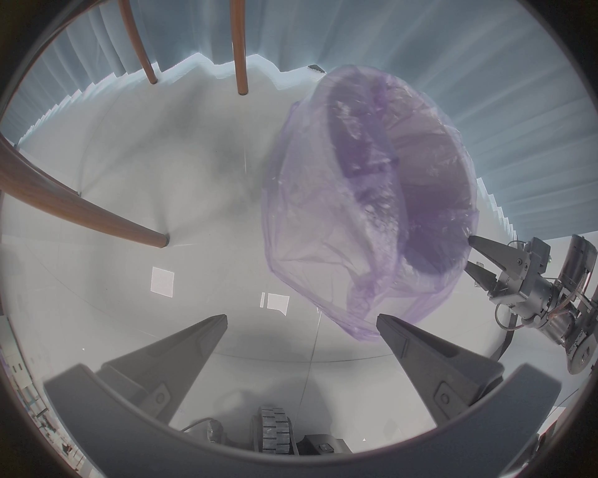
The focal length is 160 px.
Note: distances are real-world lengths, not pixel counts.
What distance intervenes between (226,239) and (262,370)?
0.944ft

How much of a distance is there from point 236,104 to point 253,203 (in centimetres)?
28.8

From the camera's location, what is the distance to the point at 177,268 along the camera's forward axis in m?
0.27

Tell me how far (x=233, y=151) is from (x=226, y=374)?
1.601 ft

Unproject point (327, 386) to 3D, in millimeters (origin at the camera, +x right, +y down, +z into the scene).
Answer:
(73, 365, 309)

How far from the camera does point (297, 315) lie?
0.31 meters

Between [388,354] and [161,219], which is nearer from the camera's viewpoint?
[161,219]

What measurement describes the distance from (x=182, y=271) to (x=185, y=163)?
9.20 inches

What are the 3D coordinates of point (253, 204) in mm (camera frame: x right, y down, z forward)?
(-91, -71, 317)

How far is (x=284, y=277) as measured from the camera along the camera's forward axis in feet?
1.04

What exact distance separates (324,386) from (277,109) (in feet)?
2.35

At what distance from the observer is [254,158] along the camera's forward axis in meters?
0.33

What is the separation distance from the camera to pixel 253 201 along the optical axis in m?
0.32

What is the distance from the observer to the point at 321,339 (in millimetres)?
320

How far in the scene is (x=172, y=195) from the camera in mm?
279

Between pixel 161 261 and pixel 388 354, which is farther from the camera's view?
pixel 388 354

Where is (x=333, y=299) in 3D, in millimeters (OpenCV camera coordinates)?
(75, 129, 332)

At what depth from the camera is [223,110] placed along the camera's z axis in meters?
0.32

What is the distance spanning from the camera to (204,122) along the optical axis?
305mm

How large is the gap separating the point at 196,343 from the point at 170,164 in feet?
1.28
